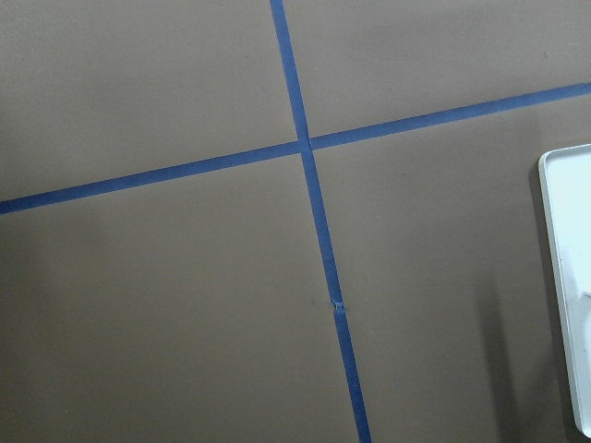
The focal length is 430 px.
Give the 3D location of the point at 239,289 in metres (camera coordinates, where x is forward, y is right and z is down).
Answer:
(0.352, -0.046, 0.054)

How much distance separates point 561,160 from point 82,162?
38.8 centimetres

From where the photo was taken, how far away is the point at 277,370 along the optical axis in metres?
0.35

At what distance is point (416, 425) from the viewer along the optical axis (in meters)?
0.36

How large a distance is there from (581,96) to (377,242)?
20.4 centimetres

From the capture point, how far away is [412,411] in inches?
14.11

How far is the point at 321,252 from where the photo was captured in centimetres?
35.1

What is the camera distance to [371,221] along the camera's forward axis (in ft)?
1.15

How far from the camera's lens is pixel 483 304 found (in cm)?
35.5

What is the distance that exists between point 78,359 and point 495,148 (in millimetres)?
382

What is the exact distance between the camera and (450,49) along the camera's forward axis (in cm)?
34.5

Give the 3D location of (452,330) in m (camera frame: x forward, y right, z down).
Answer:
(0.356, 0.130, 0.089)

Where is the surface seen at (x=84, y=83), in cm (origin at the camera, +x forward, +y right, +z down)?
(34.3, -16.9, -11.2)

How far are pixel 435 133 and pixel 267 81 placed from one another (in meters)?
0.14

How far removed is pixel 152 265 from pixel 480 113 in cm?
29.3

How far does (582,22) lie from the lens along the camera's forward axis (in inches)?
13.58

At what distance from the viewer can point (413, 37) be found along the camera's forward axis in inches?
13.55

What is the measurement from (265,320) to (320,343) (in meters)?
0.05
